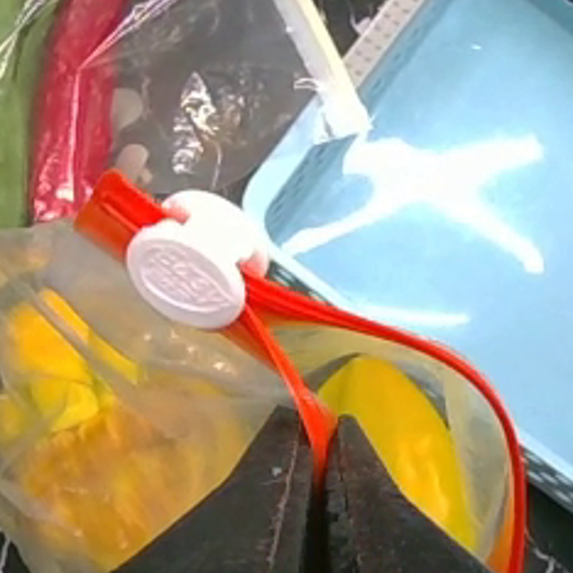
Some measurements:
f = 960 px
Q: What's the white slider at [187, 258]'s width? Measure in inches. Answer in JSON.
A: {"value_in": 0.7}
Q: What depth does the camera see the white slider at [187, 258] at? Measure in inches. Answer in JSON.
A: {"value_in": 4.6}
